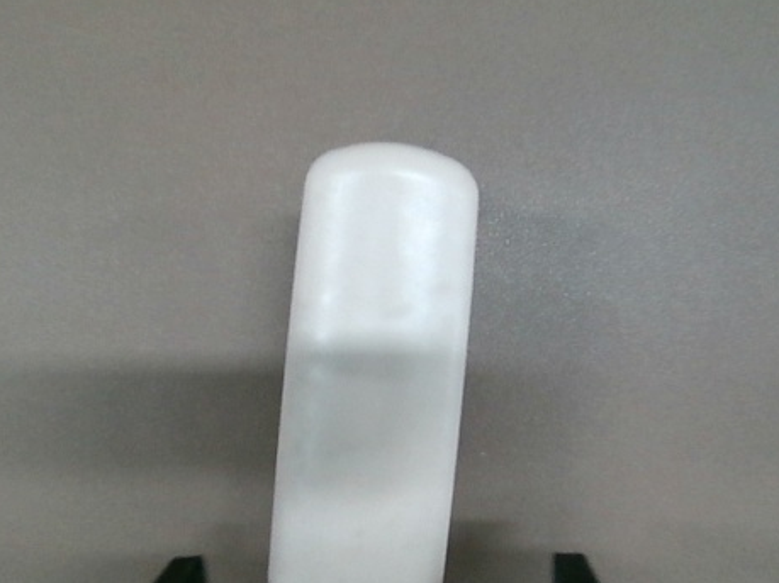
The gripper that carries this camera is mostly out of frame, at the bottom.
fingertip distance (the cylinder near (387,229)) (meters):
0.09
